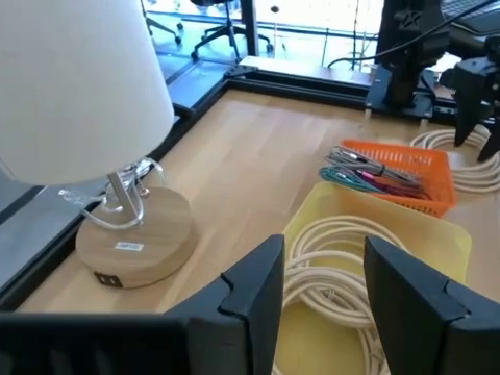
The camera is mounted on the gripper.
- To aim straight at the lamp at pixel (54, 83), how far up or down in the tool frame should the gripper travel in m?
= up: 0.046
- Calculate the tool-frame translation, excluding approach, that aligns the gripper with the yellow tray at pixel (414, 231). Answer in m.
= right: 0.133, then down: 0.125
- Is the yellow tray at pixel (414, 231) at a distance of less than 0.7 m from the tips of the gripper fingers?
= yep
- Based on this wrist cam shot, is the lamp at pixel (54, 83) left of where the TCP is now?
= yep
